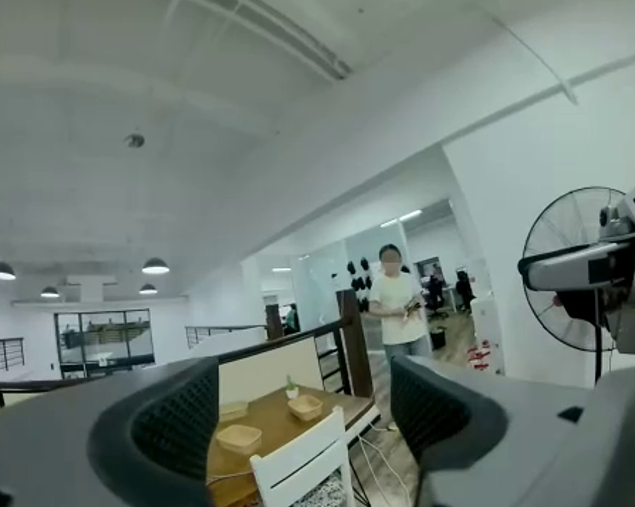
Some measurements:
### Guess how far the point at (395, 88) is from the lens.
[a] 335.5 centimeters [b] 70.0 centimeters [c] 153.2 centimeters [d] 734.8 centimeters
[c]

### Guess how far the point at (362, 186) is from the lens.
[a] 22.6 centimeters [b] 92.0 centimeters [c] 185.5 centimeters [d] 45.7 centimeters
[c]

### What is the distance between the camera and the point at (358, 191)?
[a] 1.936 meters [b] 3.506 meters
[a]

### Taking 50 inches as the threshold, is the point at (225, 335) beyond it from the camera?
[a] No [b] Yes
[b]

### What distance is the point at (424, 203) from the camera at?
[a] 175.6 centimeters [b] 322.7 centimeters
[b]

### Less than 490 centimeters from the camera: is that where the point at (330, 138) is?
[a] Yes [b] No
[a]

